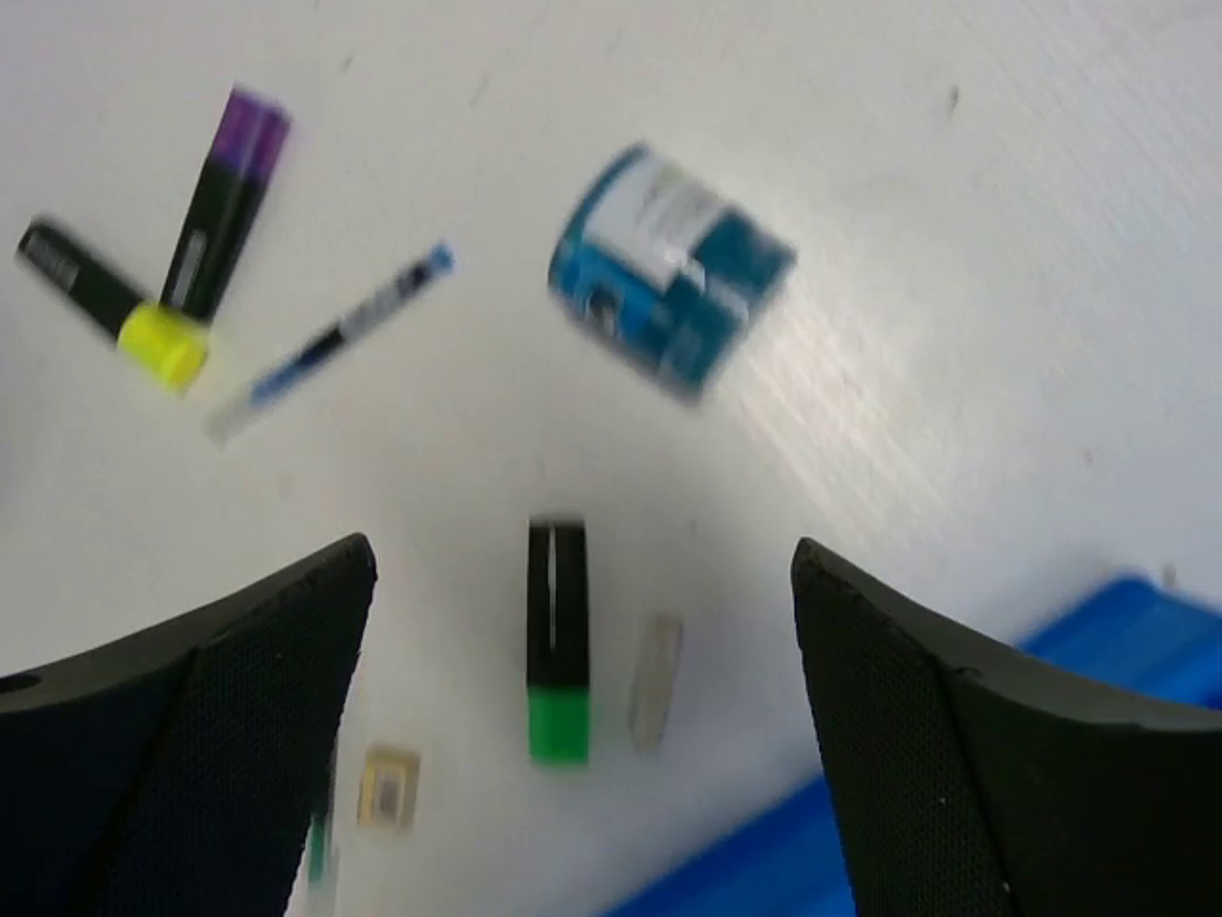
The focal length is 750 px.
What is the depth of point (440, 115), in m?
0.323
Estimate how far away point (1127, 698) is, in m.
0.075
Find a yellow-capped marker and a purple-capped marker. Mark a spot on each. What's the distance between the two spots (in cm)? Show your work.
Yellow-capped marker: pixel (159, 339), depth ~ 33.5 cm
Purple-capped marker: pixel (252, 128), depth ~ 32.0 cm
Offset in the image plane ~ 10.1 cm
Depth offset = 33.5 - 32.0 = 1.5 cm
Distance = sqrt(offset in the image plane**2 + depth offset**2) = sqrt(10.1**2 + 1.5**2) = 10.2 cm
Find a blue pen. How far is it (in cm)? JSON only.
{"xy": [434, 266], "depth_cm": 32.2}
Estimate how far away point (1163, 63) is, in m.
0.277
